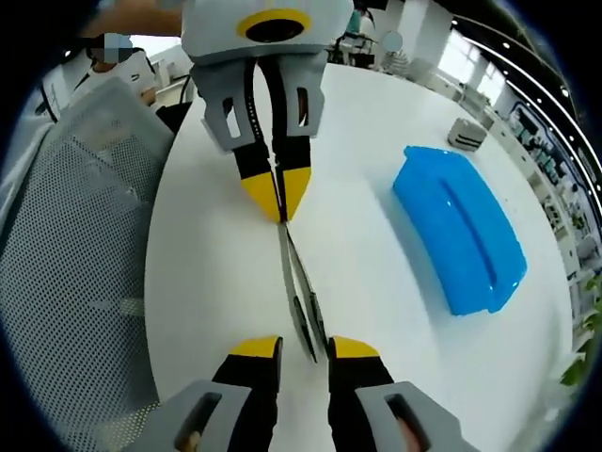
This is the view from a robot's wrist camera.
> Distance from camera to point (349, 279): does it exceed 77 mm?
Yes.
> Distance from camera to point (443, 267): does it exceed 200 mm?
No.
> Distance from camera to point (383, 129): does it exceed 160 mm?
Yes.
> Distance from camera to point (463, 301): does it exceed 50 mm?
Yes.
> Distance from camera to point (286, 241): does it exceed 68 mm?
Yes.
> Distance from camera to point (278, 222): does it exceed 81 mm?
Yes.
